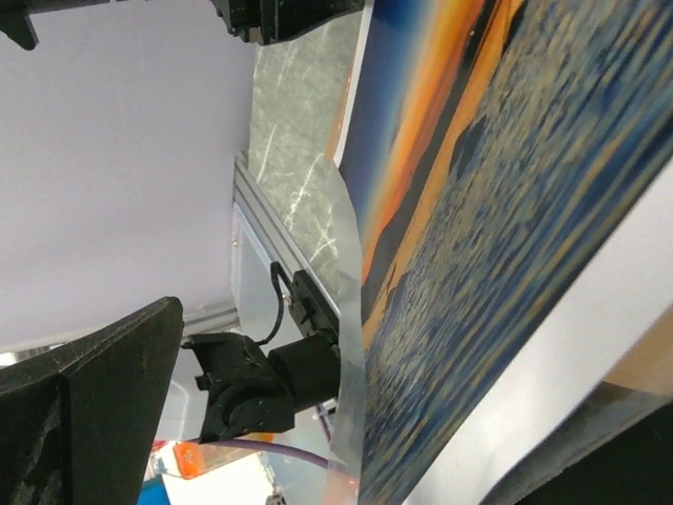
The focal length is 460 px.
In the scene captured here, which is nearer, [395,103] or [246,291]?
[395,103]

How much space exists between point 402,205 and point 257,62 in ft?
0.878

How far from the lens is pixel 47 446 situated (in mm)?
70

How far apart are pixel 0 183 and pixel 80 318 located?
249 mm

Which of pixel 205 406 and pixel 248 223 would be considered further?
pixel 248 223

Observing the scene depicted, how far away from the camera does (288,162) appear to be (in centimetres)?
46.5

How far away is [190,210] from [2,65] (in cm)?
26.7

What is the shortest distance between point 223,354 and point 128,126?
0.284 m

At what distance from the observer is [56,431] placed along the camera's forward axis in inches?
2.83

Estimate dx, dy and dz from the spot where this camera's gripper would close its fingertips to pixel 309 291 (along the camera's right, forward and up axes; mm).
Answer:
(-16, 319, -22)

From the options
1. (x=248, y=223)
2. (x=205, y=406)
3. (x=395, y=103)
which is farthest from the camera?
(x=248, y=223)

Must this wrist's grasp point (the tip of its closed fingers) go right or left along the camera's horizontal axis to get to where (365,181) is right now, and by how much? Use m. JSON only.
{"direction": "right", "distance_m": 0.034}

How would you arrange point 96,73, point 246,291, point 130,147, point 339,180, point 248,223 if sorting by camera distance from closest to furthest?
point 339,180 < point 96,73 < point 130,147 < point 248,223 < point 246,291

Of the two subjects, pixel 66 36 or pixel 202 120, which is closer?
pixel 66 36

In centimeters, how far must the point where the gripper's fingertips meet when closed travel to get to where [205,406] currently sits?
24.2

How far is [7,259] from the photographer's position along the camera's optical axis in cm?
52.7

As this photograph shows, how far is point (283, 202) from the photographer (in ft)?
1.638

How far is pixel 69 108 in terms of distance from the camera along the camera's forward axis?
44.6 cm

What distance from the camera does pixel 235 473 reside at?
0.808m

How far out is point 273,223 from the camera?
535 millimetres

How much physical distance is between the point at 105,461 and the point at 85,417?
0.014m

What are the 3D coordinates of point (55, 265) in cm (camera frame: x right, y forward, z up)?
(-36.0, 56.5, -1.7)

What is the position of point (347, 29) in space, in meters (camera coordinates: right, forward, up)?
(0.008, 0.328, 0.161)

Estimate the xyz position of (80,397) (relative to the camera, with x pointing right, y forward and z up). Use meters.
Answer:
(-0.046, 0.079, -0.026)

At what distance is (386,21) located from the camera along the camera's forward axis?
0.934 feet

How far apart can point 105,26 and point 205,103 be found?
129 mm

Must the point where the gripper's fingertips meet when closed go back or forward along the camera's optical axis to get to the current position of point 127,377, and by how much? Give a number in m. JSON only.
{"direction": "back", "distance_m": 0.050}
